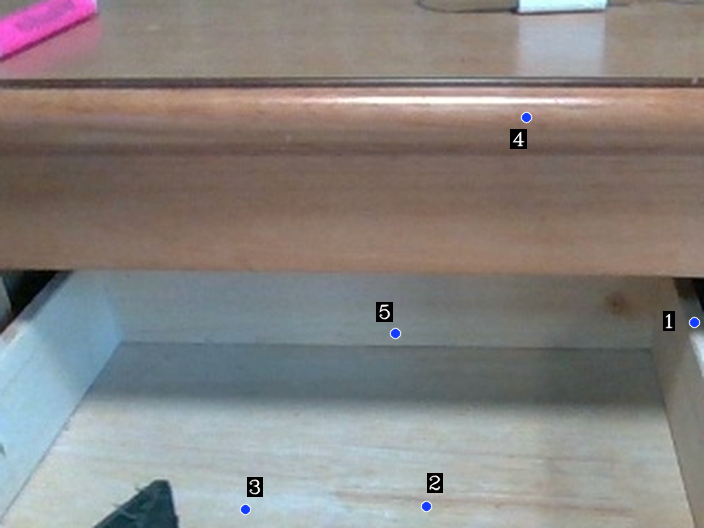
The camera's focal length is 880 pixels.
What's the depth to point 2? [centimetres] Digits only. 42.0
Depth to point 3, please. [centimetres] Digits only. 43.3
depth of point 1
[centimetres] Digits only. 41.2
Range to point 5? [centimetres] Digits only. 54.6
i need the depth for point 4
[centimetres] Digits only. 34.8
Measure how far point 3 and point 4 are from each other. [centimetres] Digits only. 23.3
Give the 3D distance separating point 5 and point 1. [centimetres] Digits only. 19.4
